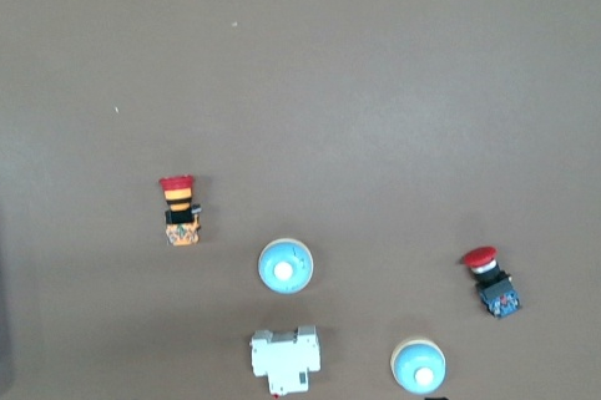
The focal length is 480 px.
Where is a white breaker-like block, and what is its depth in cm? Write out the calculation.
Pixel: (287, 358)
Edges: (252, 365), (319, 357)
Size in pixels = √((319 − 252)² + (365 − 357)²) = 67 px
Physical size ≈ 7.7 cm
Distance from the camera = focal length × physical size / size in pixels = 480 × 7.7 / 67 = 55.2 cm
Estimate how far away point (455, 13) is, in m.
0.537
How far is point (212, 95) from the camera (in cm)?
55.1
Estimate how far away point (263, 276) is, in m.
0.554
